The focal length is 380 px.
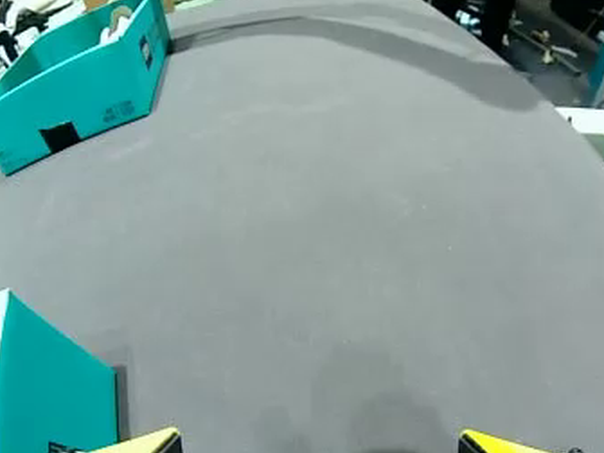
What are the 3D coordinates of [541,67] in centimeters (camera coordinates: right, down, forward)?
(164.0, -124.0, 216.8)

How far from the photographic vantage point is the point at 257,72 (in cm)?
58.2

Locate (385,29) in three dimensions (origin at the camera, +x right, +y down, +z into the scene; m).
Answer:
(0.151, -0.398, 0.672)

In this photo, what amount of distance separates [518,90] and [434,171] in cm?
28.1

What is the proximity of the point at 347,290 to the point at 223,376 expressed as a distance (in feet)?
0.407

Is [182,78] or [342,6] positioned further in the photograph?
[342,6]

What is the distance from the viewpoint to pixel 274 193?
0.395 m

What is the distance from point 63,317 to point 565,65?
323.2 centimetres

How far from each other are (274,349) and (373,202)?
0.575 ft

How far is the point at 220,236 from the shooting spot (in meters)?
0.367

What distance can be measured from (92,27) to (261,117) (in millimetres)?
533

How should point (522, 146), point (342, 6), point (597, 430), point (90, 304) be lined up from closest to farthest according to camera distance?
point (597, 430)
point (90, 304)
point (522, 146)
point (342, 6)

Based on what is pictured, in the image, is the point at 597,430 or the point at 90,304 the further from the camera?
the point at 90,304

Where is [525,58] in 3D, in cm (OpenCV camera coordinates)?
(155.8, -132.4, 225.0)

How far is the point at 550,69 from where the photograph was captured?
7.101ft

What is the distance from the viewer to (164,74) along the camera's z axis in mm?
636

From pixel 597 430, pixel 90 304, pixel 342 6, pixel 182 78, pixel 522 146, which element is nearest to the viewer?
pixel 597 430

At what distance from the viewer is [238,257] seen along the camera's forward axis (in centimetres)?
34.8

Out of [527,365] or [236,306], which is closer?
[527,365]

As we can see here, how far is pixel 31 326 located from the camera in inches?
7.65

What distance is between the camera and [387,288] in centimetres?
31.0

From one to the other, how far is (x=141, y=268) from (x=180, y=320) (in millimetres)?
80

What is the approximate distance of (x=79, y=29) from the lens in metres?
0.649
